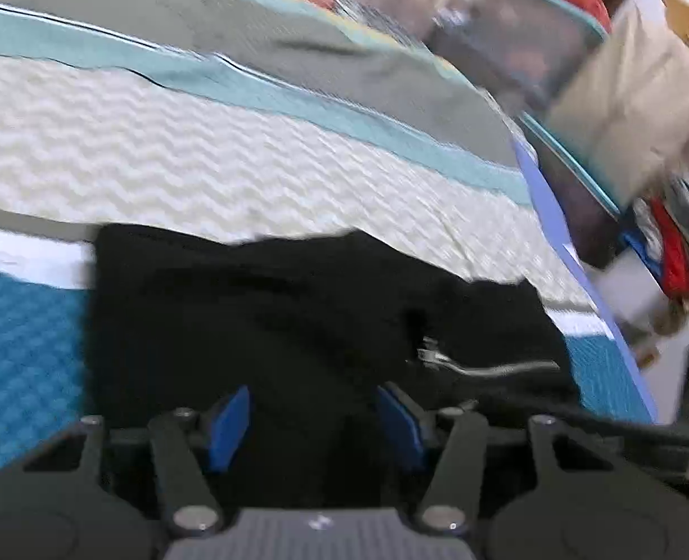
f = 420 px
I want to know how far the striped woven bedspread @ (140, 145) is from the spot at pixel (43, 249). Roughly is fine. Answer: ~16 cm
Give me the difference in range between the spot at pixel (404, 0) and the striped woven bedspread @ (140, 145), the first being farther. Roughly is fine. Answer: ~89 cm
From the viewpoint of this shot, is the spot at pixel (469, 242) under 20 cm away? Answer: No
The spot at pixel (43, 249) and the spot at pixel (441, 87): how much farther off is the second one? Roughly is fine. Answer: ~55 cm
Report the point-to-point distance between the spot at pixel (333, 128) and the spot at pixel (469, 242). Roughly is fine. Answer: ~24 cm
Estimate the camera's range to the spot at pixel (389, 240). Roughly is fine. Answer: ~41 cm
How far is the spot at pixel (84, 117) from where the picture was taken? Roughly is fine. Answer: ~31 cm
